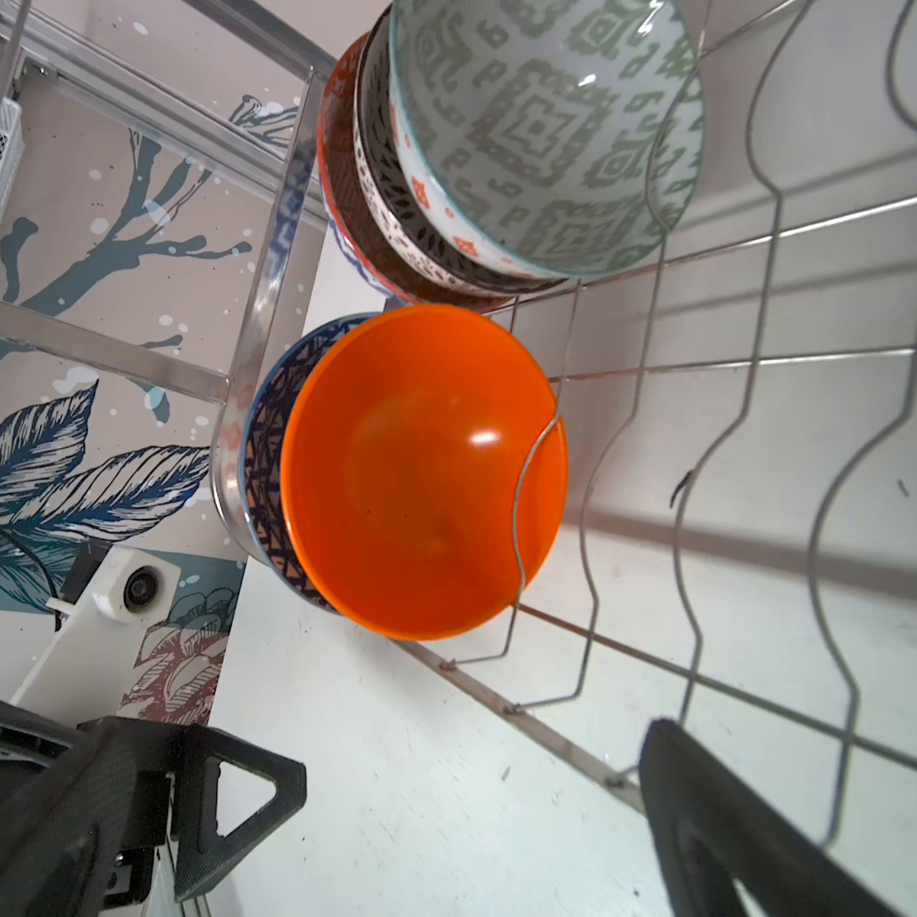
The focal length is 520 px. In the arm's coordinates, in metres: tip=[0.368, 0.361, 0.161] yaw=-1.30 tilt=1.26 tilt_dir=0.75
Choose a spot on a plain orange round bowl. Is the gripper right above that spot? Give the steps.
Plain orange round bowl: at (419, 476)
Going straight down, the gripper lands at: (750, 757)
Error right in the image ≈ -0.055 m
Error up in the image ≈ 0.094 m
Image right, in the arm's axes = (cos(yaw), sin(yaw)) = (cos(-1.30), sin(-1.30)) = (0.267, -0.964)
Image up, in the arm's axes = (-sin(yaw), cos(yaw)) = (0.964, 0.267)
Move = error right × image right + error up × image up = -0.055 × (0.267, -0.964) + 0.094 × (0.964, 0.267) = (0.076, 0.078) m
Goal = tip + move = (0.368, 0.361) + (0.076, 0.078) = (0.444, 0.439) m
Distance to move = √(0.076² + 0.078²) = 0.109 m
Lined up (within 0.02 m)? 0.109 ≥ 0.02, so no
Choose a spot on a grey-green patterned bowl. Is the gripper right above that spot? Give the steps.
Grey-green patterned bowl: at (537, 134)
Going straight down, the gripper lands at: (750, 757)
Error right in the image ≈ 0.025 m (measured in the arm's xy plane; from this camera angle, the point appears left of the landing spot)
Error up in the image ≈ 0.211 m
Image right, in the arm's axes = (cos(yaw), sin(yaw)) = (cos(-1.30), sin(-1.30)) = (0.267, -0.964)
Image up, in the arm's axes = (-sin(yaw), cos(yaw)) = (0.964, 0.267)
Move = error right × image right + error up × image up = 0.025 × (0.267, -0.964) + 0.211 × (0.964, 0.267) = (0.210, 0.032) m
Goal = tip + move = (0.368, 0.361) + (0.210, 0.032) = (0.578, 0.393) m
Distance to move = √(0.210² + 0.032²) = 0.212 m
Lined up (within 0.02 m)? 0.212 ≥ 0.02, so no
